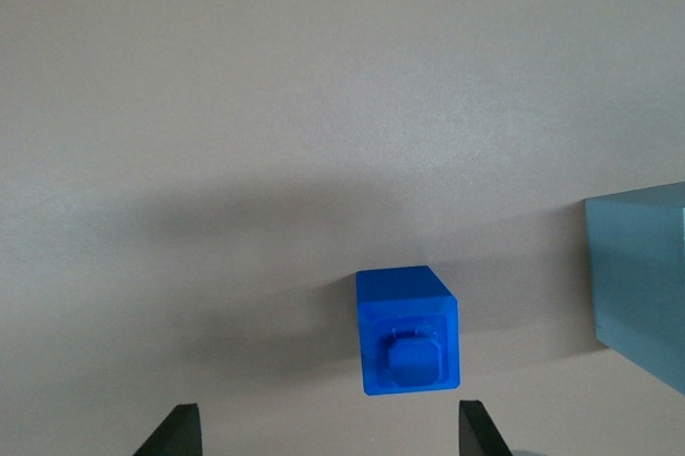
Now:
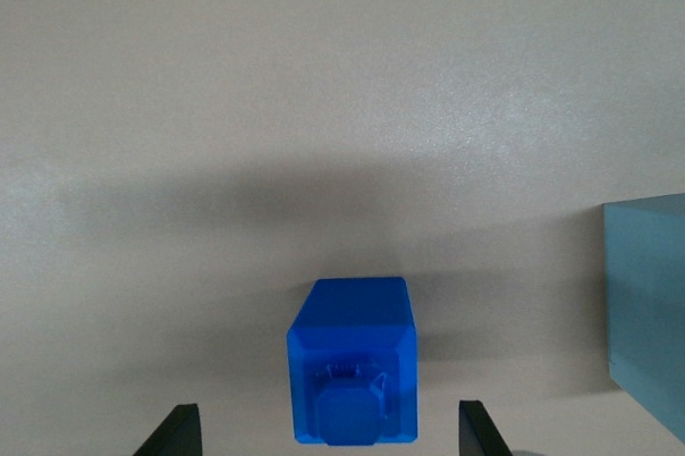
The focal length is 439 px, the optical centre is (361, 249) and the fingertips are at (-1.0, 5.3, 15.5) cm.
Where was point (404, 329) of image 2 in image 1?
[448, 299]
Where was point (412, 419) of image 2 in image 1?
[456, 368]
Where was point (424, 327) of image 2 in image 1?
[458, 299]
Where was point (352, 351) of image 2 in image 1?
[411, 317]
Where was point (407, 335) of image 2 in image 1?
[451, 303]
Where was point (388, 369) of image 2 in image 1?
[438, 329]
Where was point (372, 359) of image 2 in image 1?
[426, 322]
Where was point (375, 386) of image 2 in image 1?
[434, 339]
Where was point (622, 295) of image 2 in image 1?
[603, 271]
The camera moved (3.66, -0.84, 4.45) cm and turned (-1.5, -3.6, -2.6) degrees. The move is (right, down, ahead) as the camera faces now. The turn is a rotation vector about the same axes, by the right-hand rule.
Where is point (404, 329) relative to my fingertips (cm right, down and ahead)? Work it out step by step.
In image 1: (448, 299)
Lens distortion: small
Without the rotation = (448, 299) rotated by (1.5, 3.6, 2.6) degrees = (475, 293)
Shift in x = 475 - 404 = 71 px
Pixels from centre = 475 - 361 = 114 px
Depth = (focal length * move right - pixels from centre * move ahead) / shift = (439 * 3.66 - 114 * 4.45) / 71 = (1606.74 - 507.3) / 71 = 1099.44 / 71 = 15.5 cm
Right of the camera = (x - centre x) * depth / focal length = (404 - 361) * 15.5 / 439 = 1.5 cm
Down from the camera = (y - centre y) * depth / focal length = (329 - 249) * 15.5 / 439 = 2.8 cm
From the fingertips = (right, down, depth) - fingertips = (1.5, 2.8, 15.5) - (-1.0, 5.3, 15.5) = (2.5, -2.5, 0.0) cm
Between the fingers? no
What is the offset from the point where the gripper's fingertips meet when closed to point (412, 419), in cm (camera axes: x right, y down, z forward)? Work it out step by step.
In image 1: (456, 368)
Lens distortion: small
Without the rotation = (456, 368) rotated by (1.5, 3.6, 2.6) degrees = (479, 362)
Shift in x = 479 - 412 = 67 px
Pixels from centre = 479 - 361 = 118 px
Depth = (focal length * move right - pixels from centre * move ahead) / shift = (439 * 3.66 - 118 * 4.45) / 67 = (1606.74 - 525.1) / 67 = 1081.64 / 67 = 16.1 cm
Right of the camera = (x - centre x) * depth / focal length = (412 - 361) * 16.1 / 439 = 1.9 cm
Down from the camera = (y - centre y) * depth / focal length = (419 - 249) * 16.1 / 439 = 6.2 cm
From the fingertips = (right, down, depth) - fingertips = (1.9, 6.2, 16.1) - (-1.0, 5.3, 15.5) = (2.9, 0.9, 0.6) cm
Between the fingers? maybe
